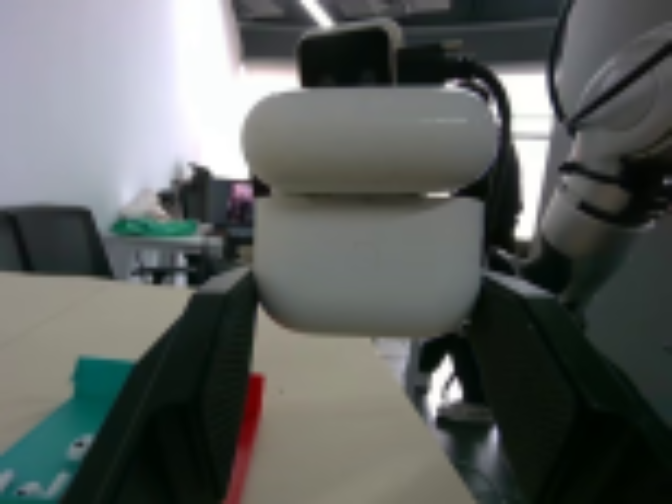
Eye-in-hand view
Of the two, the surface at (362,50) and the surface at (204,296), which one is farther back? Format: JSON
{"value": "surface at (362,50)"}
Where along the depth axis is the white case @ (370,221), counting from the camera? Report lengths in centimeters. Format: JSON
{"value_cm": 8.8}
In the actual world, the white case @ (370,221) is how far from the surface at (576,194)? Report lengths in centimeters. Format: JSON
{"value_cm": 27.1}
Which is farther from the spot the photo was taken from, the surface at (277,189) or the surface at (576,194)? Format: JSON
{"value": "surface at (576,194)"}
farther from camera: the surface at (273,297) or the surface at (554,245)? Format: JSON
{"value": "surface at (554,245)"}
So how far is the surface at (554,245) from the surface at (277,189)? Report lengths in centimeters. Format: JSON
{"value_cm": 29.5}
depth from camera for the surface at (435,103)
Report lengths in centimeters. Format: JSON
{"value_cm": 7.7}
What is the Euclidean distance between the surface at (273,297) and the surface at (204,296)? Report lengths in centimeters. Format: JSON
{"value_cm": 1.8}
